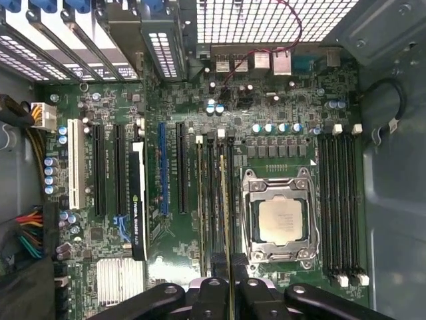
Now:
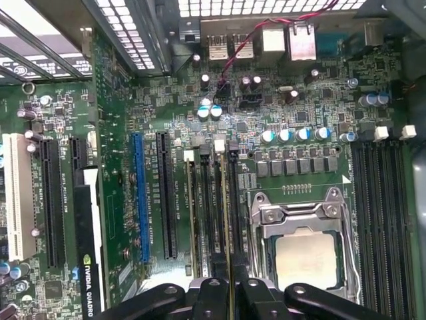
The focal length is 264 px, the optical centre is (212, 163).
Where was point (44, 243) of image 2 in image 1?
[92, 199]
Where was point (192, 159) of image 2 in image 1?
[201, 141]
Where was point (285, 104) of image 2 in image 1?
[270, 105]
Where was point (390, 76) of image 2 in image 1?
[348, 88]
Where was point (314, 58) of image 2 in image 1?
[290, 74]
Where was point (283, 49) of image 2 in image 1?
[268, 67]
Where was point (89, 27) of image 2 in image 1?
[142, 52]
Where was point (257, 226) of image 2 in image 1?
[246, 193]
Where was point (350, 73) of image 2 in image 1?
[319, 84]
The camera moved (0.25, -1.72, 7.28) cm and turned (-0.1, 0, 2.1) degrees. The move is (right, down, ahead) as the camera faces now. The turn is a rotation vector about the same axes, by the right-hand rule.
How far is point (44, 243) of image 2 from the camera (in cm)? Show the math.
In image 1: (92, 199)
Lens distortion: small
Without the rotation = (92, 199) rotated by (0.1, 0, -2.1) degrees = (93, 203)
Parallax in x = 93 - 44 = 49 px
Pixels from centre = 93 - 212 = -119 px
Depth = (focal length * move right - pixels from centre * move ahead) / parallax = (264 * 0.25 - (-119) * 7.28) / 49 = (66 - (-866.32)) / 49 = 932.32 / 49 = 19.0 cm
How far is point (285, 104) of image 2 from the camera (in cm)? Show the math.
In image 1: (270, 105)
Lens distortion: small
Without the rotation = (270, 105) rotated by (0.1, 0, -2.1) degrees = (268, 102)
Parallax in x = 268 - 285 = -17 px
Pixels from centre = 268 - 212 = 56 px
Depth = (focal length * move right - pixels from centre * move ahead) / parallax = (264 * 0.25 - 56 * 7.28) / (-17) = (66 - 407.68) / (-17) = -341.68 / (-17) = 20.1 cm
